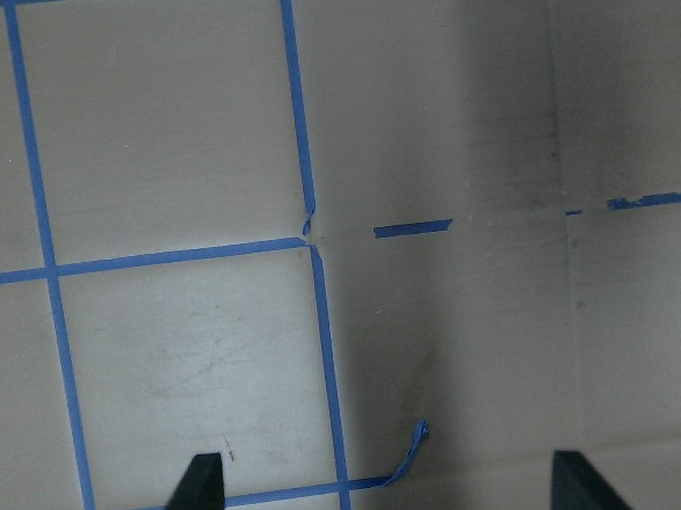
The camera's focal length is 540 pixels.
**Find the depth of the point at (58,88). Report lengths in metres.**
Somewhere near 0.486 metres.

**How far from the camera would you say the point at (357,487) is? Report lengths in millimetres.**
About 521 millimetres from the camera.

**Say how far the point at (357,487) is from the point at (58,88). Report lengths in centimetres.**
About 46.4 centimetres.

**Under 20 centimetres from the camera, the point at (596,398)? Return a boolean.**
False

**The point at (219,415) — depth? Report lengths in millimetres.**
Approximately 512 millimetres.

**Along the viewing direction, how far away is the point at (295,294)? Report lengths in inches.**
19.9 inches or so.

